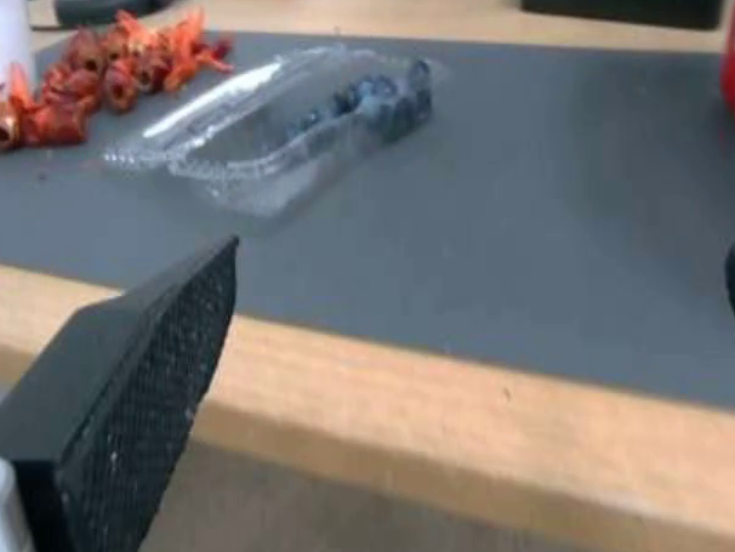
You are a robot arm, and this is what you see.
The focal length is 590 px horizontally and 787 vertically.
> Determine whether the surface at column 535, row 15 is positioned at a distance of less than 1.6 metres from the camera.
yep
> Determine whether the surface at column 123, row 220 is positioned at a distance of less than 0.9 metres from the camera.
yep
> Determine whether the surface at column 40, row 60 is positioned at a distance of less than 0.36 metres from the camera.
nope
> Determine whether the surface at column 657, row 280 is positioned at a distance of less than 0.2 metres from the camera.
nope
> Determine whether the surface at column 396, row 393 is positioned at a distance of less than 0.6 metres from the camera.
yep
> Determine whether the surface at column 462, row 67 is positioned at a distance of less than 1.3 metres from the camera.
yep
